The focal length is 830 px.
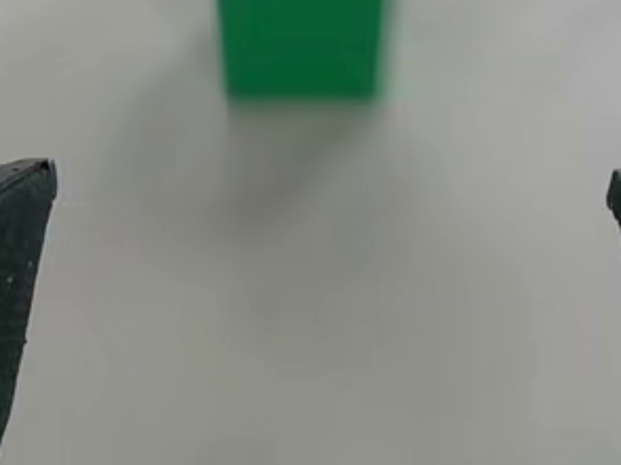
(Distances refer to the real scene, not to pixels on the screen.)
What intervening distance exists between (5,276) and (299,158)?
0.283ft

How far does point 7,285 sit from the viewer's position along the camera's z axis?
0.081 meters

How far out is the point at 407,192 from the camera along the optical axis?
0.154 m

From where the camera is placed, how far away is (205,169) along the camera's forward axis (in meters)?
0.160

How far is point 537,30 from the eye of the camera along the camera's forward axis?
0.578ft

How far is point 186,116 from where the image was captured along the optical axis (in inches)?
6.62

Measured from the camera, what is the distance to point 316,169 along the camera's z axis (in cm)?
15.9

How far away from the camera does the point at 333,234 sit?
0.490 ft

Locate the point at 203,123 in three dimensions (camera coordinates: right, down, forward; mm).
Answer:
(-22, -22, 167)

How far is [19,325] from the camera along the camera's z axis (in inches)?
3.43

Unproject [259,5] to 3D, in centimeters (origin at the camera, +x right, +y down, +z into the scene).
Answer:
(-1.0, -4.4, 15.7)

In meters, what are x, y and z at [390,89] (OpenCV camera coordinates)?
(0.016, -0.029, 0.169)

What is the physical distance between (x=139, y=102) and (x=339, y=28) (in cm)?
4.5

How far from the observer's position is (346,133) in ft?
0.536
